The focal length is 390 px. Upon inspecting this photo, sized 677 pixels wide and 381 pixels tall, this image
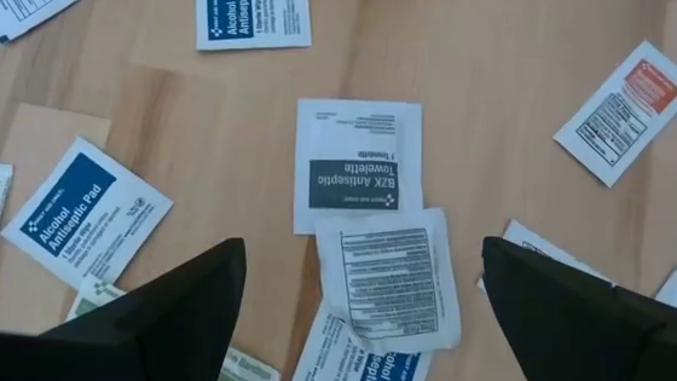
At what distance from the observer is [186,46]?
16.8 cm

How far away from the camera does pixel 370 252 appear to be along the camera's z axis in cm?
15.7

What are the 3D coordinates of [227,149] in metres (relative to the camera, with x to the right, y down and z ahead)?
(-0.046, -0.017, 0.163)

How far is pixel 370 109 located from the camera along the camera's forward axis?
0.545 ft

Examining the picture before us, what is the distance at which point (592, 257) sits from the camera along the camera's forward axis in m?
0.163

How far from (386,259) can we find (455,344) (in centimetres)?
4.3

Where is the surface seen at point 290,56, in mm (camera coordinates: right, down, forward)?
(-21, -58, 169)

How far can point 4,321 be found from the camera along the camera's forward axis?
15.1 cm

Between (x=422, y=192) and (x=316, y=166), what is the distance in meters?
0.046

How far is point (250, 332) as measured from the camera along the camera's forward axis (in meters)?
0.154

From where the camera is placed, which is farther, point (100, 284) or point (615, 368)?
point (100, 284)

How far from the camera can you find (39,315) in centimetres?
15.2

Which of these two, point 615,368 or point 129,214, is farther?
point 129,214

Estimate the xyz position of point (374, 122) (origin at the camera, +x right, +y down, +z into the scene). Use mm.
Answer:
(15, -28, 165)

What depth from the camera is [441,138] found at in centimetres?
16.7

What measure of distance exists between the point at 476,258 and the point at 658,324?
0.331ft

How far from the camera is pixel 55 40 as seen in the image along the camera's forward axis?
0.166m

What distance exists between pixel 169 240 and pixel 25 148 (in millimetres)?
73

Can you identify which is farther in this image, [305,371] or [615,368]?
[305,371]

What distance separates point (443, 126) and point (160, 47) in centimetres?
12.7

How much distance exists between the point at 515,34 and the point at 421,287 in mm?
118
